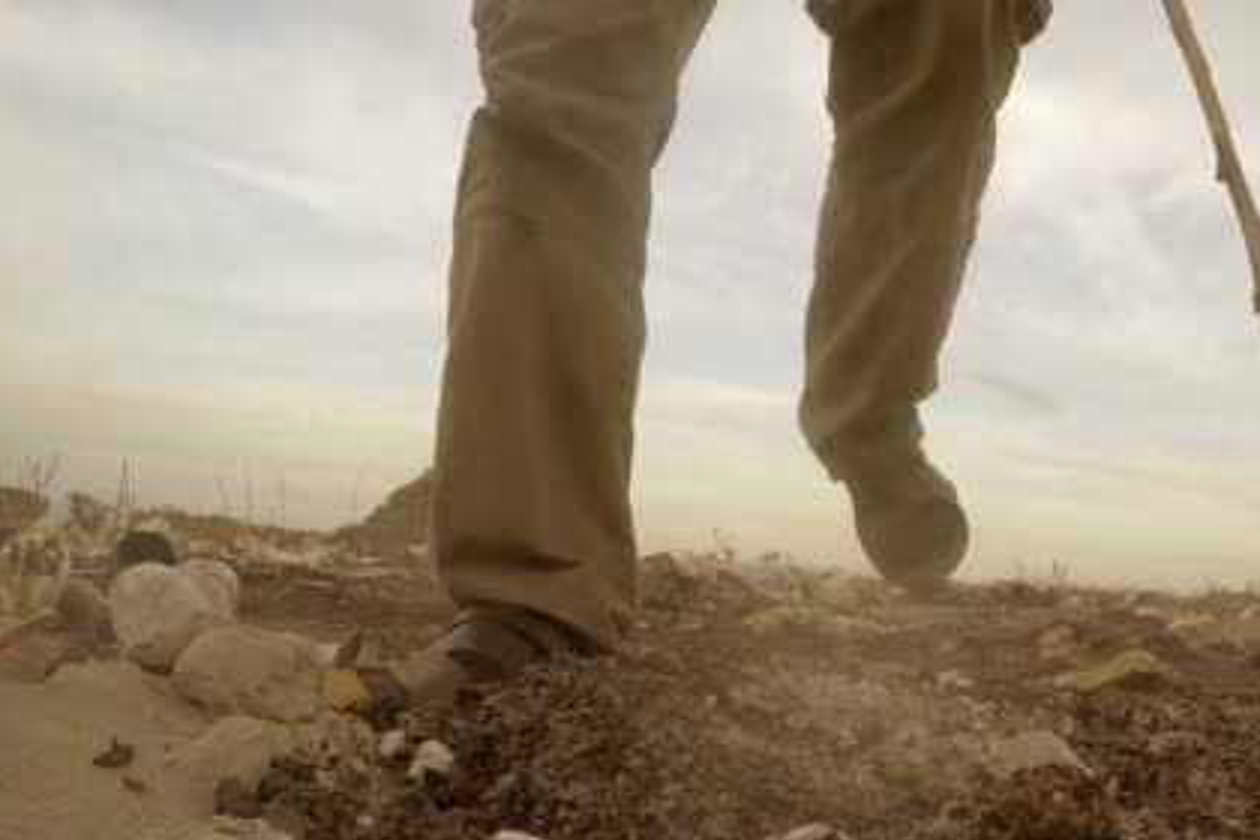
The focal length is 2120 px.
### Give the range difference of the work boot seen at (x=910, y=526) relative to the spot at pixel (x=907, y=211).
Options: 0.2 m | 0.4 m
0.4 m

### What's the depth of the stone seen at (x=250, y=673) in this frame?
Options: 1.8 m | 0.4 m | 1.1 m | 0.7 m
1.8 m

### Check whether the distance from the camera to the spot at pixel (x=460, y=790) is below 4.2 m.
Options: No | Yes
Yes

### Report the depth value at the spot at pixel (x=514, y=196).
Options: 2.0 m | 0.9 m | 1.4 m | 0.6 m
2.0 m

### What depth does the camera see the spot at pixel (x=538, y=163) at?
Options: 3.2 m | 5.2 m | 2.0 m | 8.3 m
2.0 m

